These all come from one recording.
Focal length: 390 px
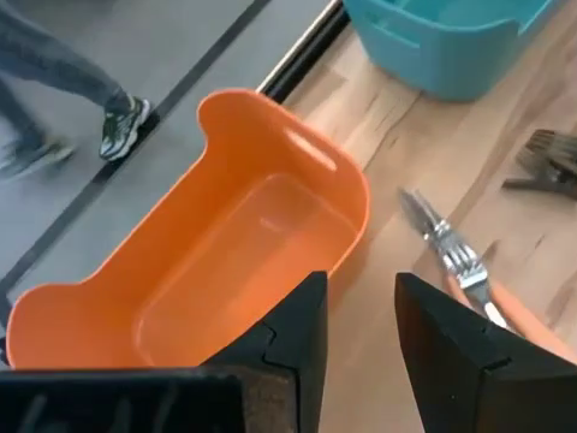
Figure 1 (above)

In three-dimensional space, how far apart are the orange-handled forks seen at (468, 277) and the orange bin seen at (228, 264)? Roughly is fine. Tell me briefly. Estimated: 230 mm.
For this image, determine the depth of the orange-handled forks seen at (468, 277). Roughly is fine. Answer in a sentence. It's roughly 316 mm from the lens.
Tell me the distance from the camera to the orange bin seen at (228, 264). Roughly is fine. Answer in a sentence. I'd estimate 403 mm.
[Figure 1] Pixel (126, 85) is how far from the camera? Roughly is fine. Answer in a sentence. Pixel (126, 85) sits about 1849 mm away.
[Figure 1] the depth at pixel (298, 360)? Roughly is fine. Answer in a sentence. The depth is 60 mm.
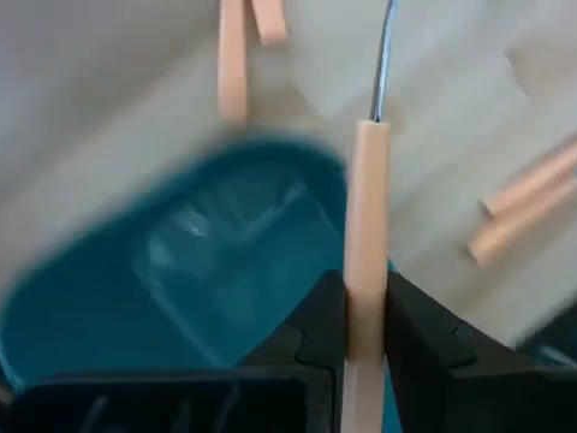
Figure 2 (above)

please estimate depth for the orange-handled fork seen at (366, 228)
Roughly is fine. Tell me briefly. 88 mm, roughly.
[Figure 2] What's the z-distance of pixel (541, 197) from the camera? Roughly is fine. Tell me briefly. Estimated at 309 mm.
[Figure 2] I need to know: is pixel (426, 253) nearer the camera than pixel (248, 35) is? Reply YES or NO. NO
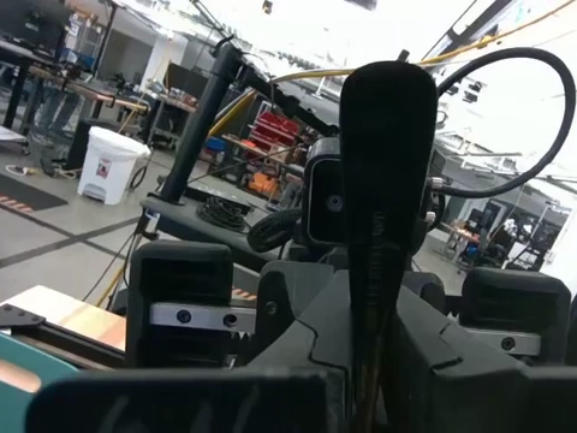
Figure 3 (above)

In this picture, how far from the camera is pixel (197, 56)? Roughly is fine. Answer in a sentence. It's 4862 mm away.
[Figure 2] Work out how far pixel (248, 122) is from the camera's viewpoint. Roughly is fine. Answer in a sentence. It's 284 mm away.
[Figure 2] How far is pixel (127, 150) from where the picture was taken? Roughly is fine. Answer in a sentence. The depth is 286 mm.
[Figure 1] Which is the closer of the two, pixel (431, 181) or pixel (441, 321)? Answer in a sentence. Pixel (441, 321) sits closer.
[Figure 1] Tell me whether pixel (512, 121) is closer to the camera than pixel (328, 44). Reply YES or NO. YES
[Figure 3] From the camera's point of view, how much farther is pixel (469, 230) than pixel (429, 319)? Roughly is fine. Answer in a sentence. Depth difference is 4780 mm.
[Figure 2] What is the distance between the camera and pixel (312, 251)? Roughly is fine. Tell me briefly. 312 mm.
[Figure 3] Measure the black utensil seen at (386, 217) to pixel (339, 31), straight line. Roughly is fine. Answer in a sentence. It's about 4582 mm.
